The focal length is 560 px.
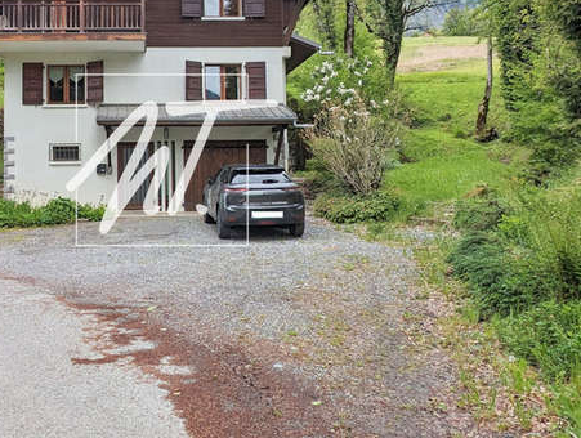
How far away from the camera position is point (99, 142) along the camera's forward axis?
15.4 meters

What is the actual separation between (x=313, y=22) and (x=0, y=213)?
24.0 metres

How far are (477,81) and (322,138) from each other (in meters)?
18.1

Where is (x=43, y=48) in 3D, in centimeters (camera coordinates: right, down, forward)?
(-704, -488, 1434)

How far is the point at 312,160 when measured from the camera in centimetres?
1773

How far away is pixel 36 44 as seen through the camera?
1394cm

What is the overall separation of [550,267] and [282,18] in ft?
43.8

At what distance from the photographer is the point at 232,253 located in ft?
32.8

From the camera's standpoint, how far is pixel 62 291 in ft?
23.3

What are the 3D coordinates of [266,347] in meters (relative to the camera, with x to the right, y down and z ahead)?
(-0.29, 1.16, 5.41)

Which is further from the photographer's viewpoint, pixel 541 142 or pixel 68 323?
pixel 541 142

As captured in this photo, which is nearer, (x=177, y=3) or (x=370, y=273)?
(x=370, y=273)

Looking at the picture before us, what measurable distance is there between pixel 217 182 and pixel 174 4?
22.4ft

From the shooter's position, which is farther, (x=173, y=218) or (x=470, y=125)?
(x=470, y=125)

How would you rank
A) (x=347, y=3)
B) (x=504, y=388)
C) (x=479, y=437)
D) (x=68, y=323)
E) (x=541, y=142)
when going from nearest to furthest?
(x=479, y=437) < (x=504, y=388) < (x=68, y=323) < (x=541, y=142) < (x=347, y=3)

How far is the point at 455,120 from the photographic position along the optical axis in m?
24.4

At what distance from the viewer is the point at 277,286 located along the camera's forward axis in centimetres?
762

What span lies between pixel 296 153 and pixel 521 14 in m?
7.77

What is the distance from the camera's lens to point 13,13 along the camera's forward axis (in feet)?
45.3

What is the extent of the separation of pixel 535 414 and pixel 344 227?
356 inches

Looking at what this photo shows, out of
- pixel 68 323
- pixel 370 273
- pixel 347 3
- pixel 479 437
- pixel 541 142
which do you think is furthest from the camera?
pixel 347 3

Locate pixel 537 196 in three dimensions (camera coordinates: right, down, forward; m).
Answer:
(3.08, -0.37, 8.27)

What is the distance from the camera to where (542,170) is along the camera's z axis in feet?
35.6
